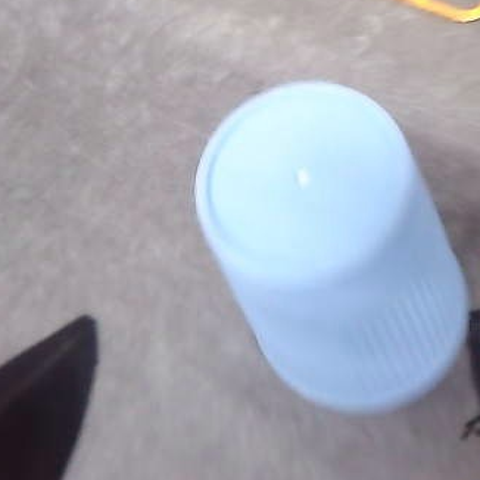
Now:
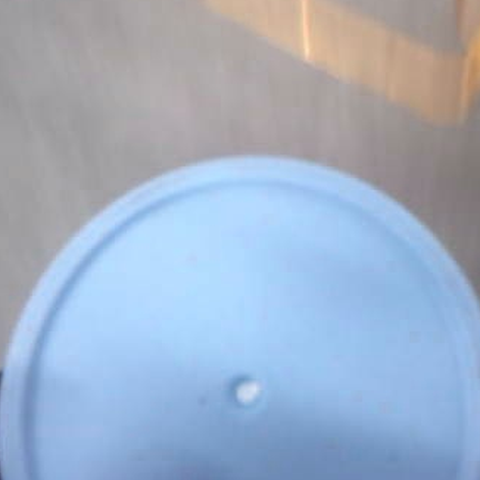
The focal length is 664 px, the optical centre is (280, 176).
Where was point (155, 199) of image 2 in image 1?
moved
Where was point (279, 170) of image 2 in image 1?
moved
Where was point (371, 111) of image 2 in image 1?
[401, 21]
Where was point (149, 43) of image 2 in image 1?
out of view
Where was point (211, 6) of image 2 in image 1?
out of view
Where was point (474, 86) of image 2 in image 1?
out of view
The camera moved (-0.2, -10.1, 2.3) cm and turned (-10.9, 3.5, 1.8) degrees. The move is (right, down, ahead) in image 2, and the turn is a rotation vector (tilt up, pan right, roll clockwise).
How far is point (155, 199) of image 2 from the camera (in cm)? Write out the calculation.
In image 1: it moved, so can't triangulate
Depth by eye ≈ 8.4 cm
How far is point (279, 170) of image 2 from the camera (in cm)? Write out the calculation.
In image 1: it moved, so can't triangulate
Depth by eye ≈ 8.3 cm
